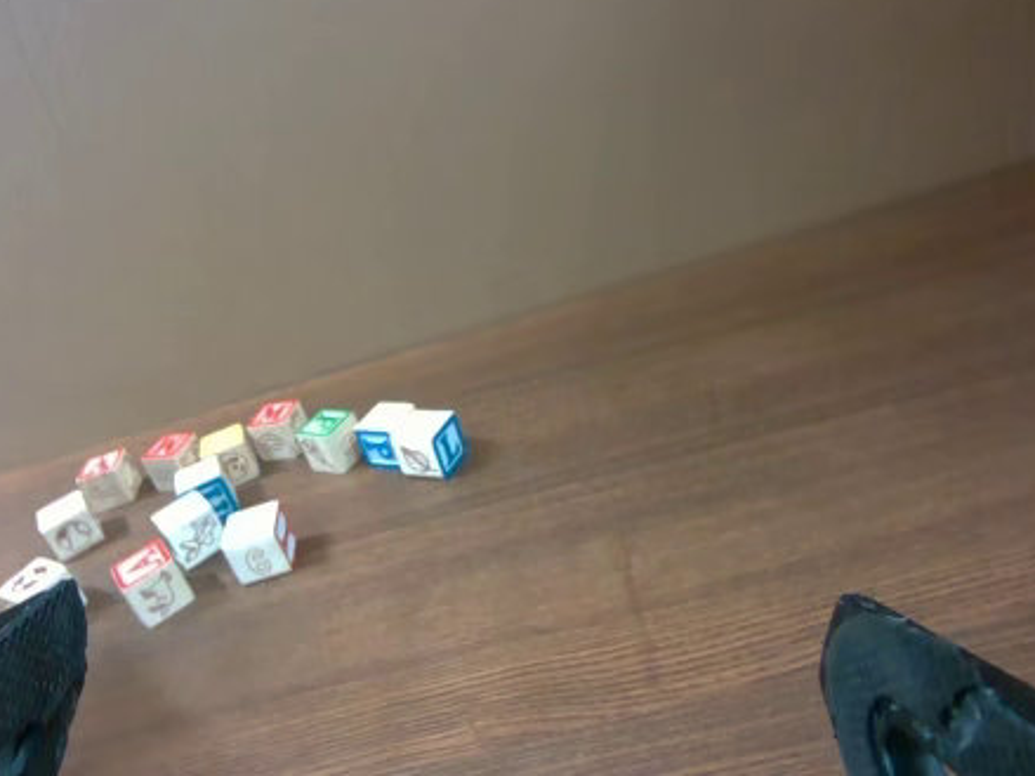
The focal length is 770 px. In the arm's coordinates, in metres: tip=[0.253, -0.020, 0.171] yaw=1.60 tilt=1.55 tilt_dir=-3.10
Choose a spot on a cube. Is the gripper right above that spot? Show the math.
Cube: at (255, 538)
Spot straight below the gripper: below the picture
Gap right in the picture ≈ -0.161 m
Gap up in the picture ≈ 0.251 m
Picture right, in the arm's axes = (cos(yaw), sin(yaw)) = (cos(1.60), sin(1.60)) = (-0.029, 1.000)
Picture up, in the arm's axes = (-sin(yaw), cos(yaw)) = (-1.000, -0.029)
Move = gap right · picture right + gap up · picture up = -0.161 · (-0.029, 1.000) + 0.251 · (-1.000, -0.029) = (-0.246, -0.168) m
Target = tip + move = (0.253, -0.020) + (-0.246, -0.168) = (0.007, -0.188) m
Length of the move = √((-0.246)² + (-0.168)²) = 0.298 m
Lined up (within 0.02 m)? 0.298 ≥ 0.02, so no
